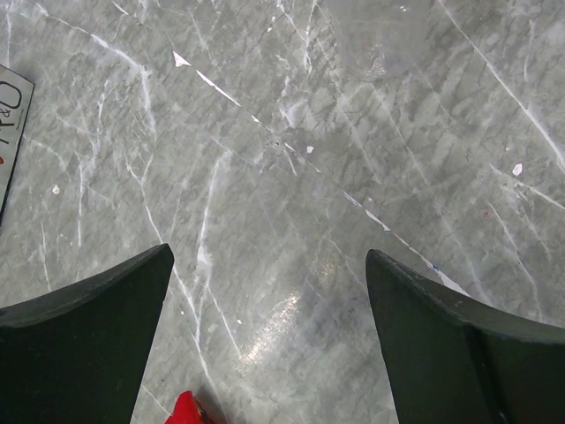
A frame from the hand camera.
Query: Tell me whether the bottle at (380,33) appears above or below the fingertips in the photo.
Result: Above.
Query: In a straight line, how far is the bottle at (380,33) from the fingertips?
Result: 219 millimeters.
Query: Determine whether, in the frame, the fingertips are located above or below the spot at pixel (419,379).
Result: Above.
